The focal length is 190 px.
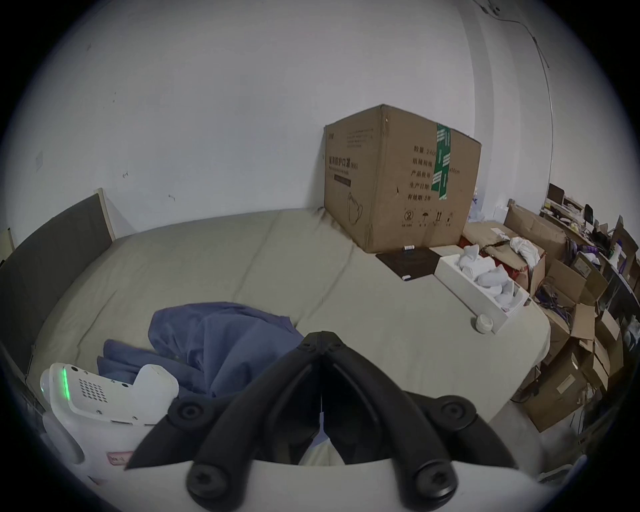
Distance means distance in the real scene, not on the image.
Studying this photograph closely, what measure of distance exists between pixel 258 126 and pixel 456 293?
115.0 centimetres

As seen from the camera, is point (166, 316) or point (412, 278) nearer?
point (166, 316)

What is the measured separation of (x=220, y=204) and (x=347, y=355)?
1.13 metres

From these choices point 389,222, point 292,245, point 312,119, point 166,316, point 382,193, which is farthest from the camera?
point 312,119

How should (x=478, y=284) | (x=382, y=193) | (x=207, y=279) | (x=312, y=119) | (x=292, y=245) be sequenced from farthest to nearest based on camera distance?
(x=312, y=119) > (x=292, y=245) > (x=382, y=193) > (x=207, y=279) > (x=478, y=284)

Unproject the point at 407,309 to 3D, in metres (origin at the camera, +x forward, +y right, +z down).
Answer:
(0.414, 0.211, 0.128)

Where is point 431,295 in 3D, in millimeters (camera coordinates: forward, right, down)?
(458, 308, 107)

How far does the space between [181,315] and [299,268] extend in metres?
0.35

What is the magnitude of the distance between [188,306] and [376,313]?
449mm

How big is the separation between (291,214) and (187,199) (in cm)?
63.4

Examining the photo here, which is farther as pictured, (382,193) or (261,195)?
(261,195)

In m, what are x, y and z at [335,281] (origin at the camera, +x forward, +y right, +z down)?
(0.507, 0.042, 0.068)

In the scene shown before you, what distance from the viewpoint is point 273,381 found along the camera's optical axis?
6.2cm

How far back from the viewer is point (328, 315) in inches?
15.74

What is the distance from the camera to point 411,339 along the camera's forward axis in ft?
1.11

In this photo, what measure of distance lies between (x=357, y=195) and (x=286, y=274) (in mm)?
396

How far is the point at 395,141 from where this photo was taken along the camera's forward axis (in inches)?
18.56

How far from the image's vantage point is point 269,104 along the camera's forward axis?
783 millimetres

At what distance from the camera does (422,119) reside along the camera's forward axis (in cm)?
44.3

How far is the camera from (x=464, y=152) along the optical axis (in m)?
0.53

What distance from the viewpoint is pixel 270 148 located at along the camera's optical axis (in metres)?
0.91

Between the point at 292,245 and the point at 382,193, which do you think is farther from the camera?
the point at 292,245

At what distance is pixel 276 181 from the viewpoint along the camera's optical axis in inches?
39.92
